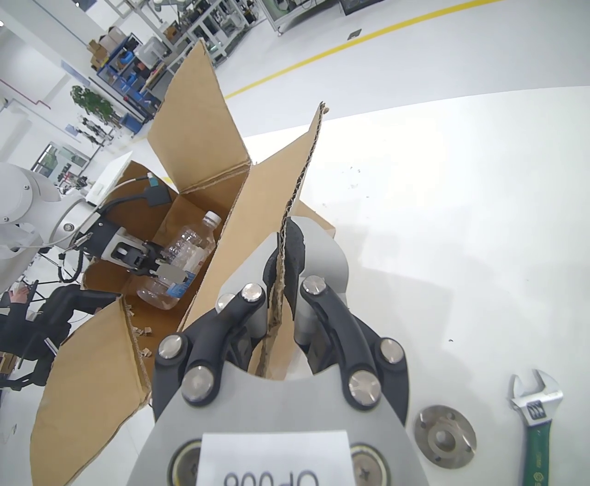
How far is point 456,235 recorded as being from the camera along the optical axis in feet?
0.913

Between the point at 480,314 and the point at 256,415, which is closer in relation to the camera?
the point at 256,415

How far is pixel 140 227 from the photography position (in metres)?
0.394

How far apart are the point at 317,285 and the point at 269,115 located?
2.349 meters

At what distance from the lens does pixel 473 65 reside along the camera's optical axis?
1072 mm

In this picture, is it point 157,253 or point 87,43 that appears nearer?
point 157,253

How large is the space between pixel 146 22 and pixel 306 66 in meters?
4.096

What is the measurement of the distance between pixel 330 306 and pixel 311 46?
9.865 ft

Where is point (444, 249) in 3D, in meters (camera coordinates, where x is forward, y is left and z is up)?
(0.280, -0.209, -0.015)

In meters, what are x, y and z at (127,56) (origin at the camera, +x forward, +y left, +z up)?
(4.200, 3.192, 3.696)

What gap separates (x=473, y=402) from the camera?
0.206 m

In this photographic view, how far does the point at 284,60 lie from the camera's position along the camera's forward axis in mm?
2478

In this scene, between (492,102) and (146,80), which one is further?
(146,80)

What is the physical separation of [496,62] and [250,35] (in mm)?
4428

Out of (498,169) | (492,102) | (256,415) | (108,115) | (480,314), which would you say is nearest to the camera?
(256,415)

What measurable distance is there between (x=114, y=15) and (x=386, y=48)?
19.229 ft

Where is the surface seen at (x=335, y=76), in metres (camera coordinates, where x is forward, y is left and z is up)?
(1.753, -0.412, 1.332)

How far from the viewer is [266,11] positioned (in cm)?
278.4

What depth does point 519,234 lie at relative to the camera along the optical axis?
23.8 centimetres

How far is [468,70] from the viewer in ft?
3.536

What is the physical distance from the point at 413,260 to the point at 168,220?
1.390ft

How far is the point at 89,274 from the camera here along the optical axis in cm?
34.8

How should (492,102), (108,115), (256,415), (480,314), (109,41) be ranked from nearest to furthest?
(256,415), (480,314), (492,102), (109,41), (108,115)
